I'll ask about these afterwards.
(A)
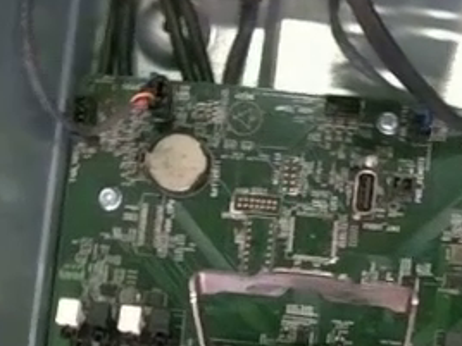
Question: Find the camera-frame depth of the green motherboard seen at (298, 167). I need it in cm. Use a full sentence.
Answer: The depth of the green motherboard seen at (298, 167) is 24.0cm.

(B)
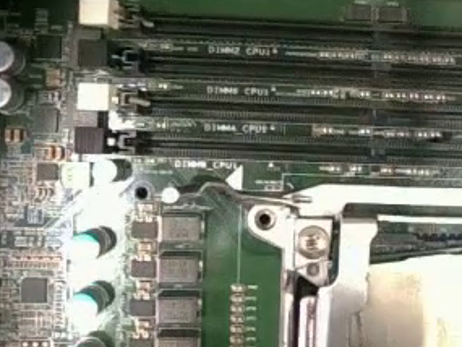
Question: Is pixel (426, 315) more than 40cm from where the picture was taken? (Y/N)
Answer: N.

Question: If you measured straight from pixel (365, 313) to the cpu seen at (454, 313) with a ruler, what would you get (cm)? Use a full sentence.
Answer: In the real scene, pixel (365, 313) and the cpu seen at (454, 313) are separated by 2.3cm, point to point.

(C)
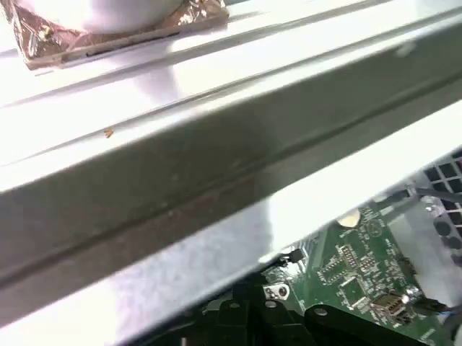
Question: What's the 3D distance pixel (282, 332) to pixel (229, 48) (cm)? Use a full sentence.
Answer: In the real scene, pixel (282, 332) and pixel (229, 48) are separated by 21.6cm, point to point.

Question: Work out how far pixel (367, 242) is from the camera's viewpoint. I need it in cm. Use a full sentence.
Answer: From the viewpoint of this photo, pixel (367, 242) is 20.4cm away.

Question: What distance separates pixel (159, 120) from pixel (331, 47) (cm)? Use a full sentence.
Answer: Measured in 3D, the distance from pixel (159, 120) to pixel (331, 47) is 17.1cm.

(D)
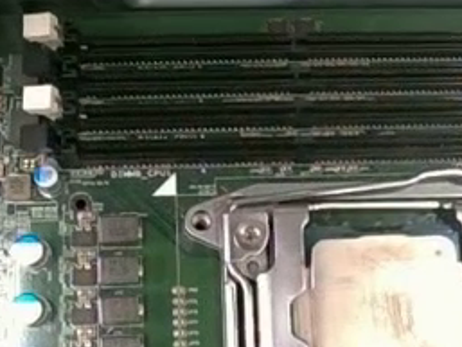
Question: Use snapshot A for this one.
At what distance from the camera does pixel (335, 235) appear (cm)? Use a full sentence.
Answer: Pixel (335, 235) appears at a camera distance of 23.5cm.

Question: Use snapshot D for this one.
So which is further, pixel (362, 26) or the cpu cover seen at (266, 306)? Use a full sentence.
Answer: Depth comparison of pixel (362, 26) and the cpu cover seen at (266, 306): the farther is pixel (362, 26).

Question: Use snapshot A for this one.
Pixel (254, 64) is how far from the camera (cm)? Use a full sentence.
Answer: Judging by eye, pixel (254, 64) is 26.4cm from the camera.

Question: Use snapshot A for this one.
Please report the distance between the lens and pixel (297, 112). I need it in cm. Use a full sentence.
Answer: The depth at pixel (297, 112) is 24.4cm.

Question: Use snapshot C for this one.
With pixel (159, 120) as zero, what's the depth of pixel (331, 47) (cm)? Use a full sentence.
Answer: Behind pixel (159, 120), at a greater camera distance, sits pixel (331, 47), by 4.6cm.

